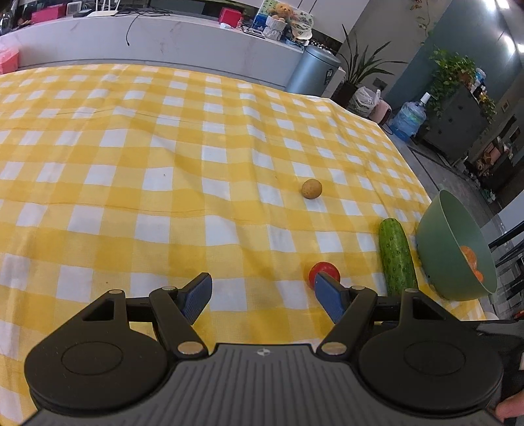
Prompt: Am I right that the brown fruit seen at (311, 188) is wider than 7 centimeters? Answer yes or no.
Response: No.

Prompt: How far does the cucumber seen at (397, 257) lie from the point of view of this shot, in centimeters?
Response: 25.2

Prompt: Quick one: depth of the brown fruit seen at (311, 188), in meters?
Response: 0.286

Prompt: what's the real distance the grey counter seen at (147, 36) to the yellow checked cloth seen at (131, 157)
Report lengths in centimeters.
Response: 141.0

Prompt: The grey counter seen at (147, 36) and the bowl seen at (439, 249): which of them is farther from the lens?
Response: grey counter

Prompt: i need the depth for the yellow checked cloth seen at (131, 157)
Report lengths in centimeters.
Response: 22.5

